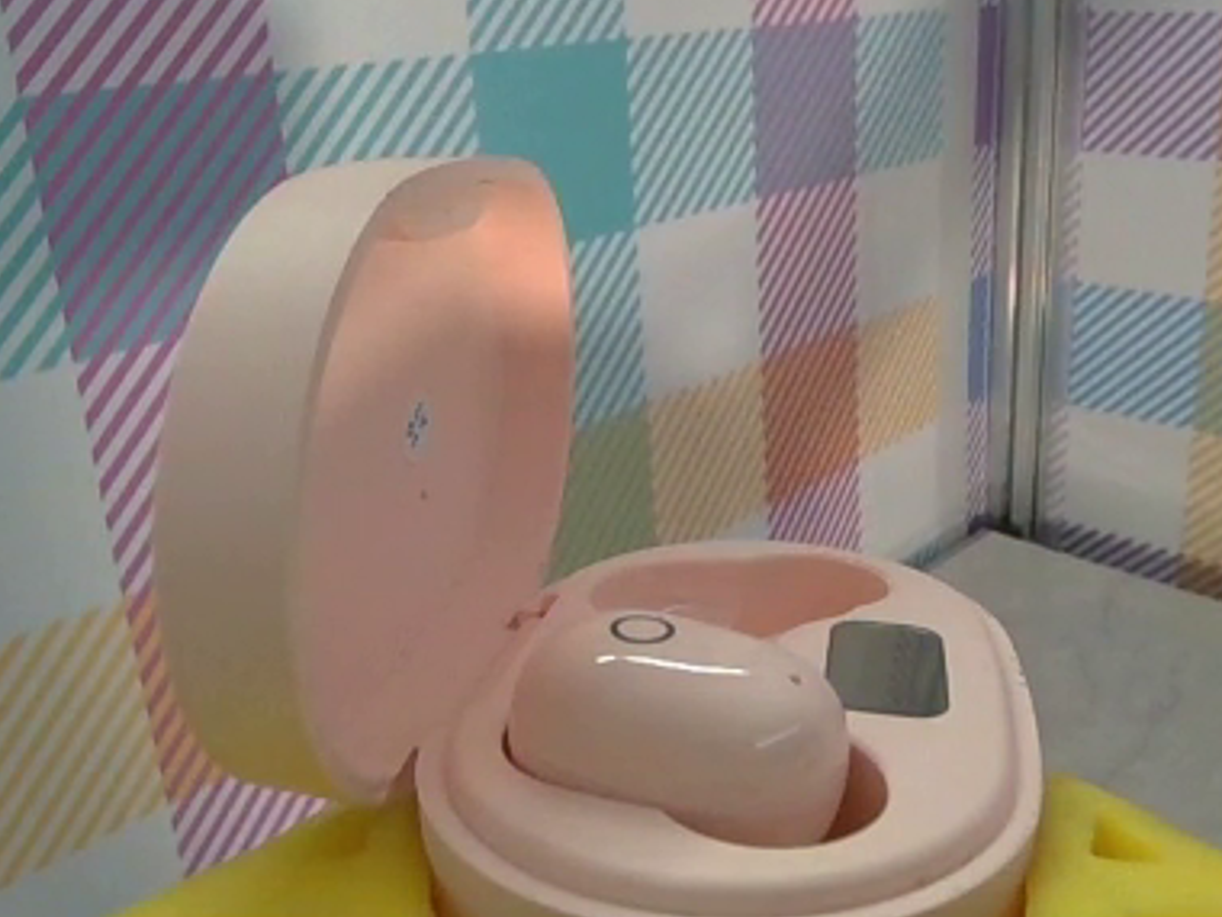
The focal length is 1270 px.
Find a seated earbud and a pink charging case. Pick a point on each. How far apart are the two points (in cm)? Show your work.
Seated earbud: at (683, 715), depth ≈ 7.3 cm
Pink charging case: at (368, 416), depth ≈ 8.2 cm
Gap across the image ≈ 2.7 cm
Depth gap = 8.2 - 7.3 = 0.9 cm
Distance = √(gap across the image² + depth gap²) = √(2.7² + 0.9²) = 2.8 cm
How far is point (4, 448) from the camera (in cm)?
41.1
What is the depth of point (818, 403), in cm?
74.1
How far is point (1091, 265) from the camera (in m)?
0.845
